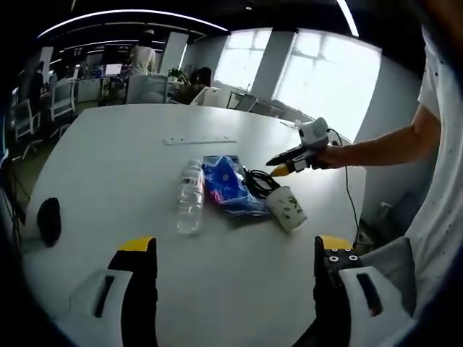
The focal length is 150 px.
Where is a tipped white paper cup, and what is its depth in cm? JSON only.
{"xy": [288, 207], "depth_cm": 28.9}
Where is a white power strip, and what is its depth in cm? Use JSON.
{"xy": [199, 139], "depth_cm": 54.7}
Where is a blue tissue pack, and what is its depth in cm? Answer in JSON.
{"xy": [230, 183], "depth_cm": 32.4}
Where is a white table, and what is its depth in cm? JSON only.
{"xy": [108, 152], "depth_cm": 32.0}
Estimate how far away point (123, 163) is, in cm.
31.2
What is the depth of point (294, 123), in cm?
181.3
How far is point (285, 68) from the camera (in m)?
2.407
